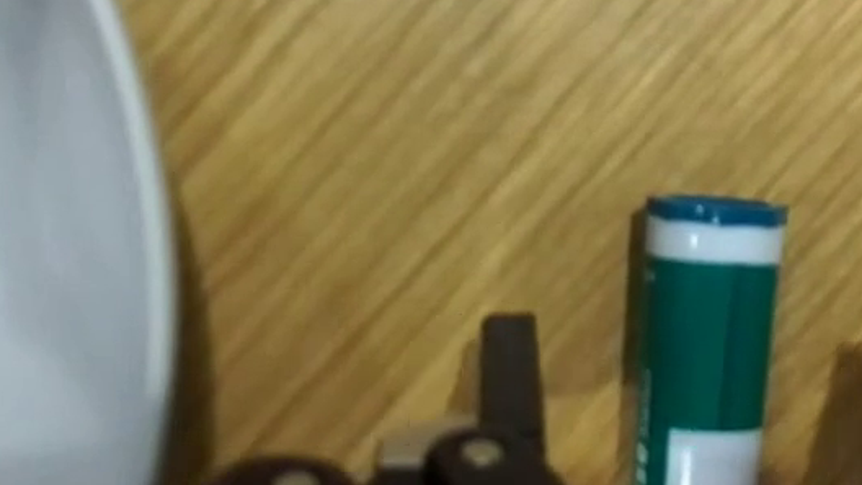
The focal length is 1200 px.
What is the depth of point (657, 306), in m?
0.17
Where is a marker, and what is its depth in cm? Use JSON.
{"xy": [717, 235], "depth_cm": 16.1}
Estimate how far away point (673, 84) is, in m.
0.17
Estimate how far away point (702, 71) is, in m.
0.17
